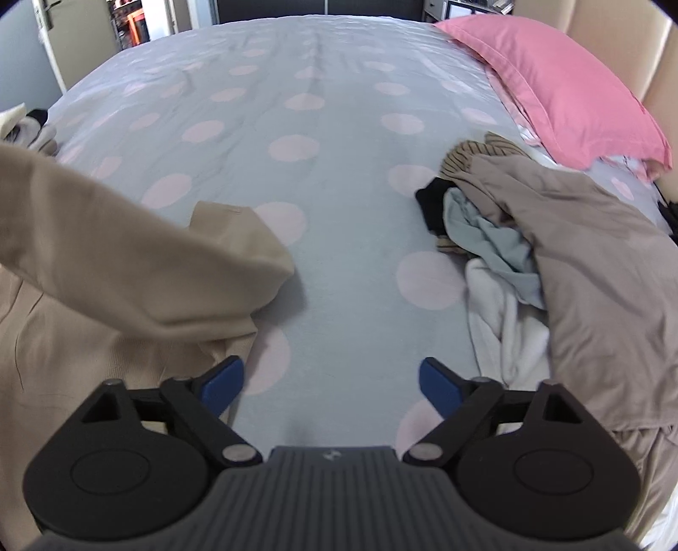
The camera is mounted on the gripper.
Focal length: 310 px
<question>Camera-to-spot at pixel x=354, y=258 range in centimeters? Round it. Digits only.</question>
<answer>32</answer>
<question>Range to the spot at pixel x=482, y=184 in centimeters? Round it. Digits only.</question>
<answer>30</answer>
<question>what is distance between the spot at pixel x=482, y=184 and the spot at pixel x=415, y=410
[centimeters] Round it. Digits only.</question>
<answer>24</answer>
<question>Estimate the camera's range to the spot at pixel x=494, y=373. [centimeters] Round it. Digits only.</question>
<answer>24</answer>
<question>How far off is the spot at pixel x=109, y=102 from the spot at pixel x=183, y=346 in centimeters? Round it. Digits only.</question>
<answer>78</answer>
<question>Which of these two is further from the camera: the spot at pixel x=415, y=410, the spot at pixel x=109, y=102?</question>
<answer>spot at pixel x=109, y=102</answer>
